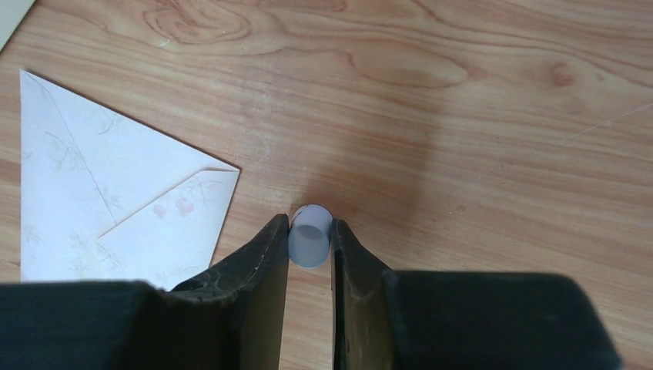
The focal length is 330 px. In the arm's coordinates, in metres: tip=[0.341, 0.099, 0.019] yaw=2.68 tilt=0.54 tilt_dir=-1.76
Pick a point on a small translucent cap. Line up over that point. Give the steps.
Small translucent cap: at (309, 238)
Where the gripper would land: (310, 223)
Gap right in the image ≈ 0.003 m
Gap up in the image ≈ -0.001 m
Image right, in the arm's axes = (cos(yaw), sin(yaw)) = (cos(2.68), sin(2.68)) = (-0.895, 0.445)
Image up, in the arm's axes = (-sin(yaw), cos(yaw)) = (-0.445, -0.895)
Move = gap right × image right + gap up × image up = 0.003 × (-0.895, 0.445) + (-0.001) × (-0.445, -0.895) = (-0.002, 0.002) m
Target = tip + move = (0.341, 0.099) + (-0.002, 0.002) = (0.339, 0.101) m
Distance to move = √((-0.002)² + 0.002²) = 0.003 m
Lined up before moving (within 0.02 m)? 0.003 < 0.02, so yes
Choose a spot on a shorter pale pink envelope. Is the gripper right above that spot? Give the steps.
Shorter pale pink envelope: at (125, 193)
Where the gripper would land: (310, 223)
Gap right in the image ≈ -0.097 m
Gap up in the image ≈ 0.007 m
Image right, in the arm's axes = (cos(yaw), sin(yaw)) = (cos(2.68), sin(2.68)) = (-0.895, 0.445)
Image up, in the arm's axes = (-sin(yaw), cos(yaw)) = (-0.445, -0.895)
Move = gap right × image right + gap up × image up = -0.097 × (-0.895, 0.445) + 0.007 × (-0.445, -0.895) = (0.084, -0.049) m
Target = tip + move = (0.341, 0.099) + (0.084, -0.049) = (0.425, 0.050) m
Distance to move = √(0.084² + (-0.049)²) = 0.097 m
Lined up (within 0.02 m)? 0.097 ≥ 0.02, so no
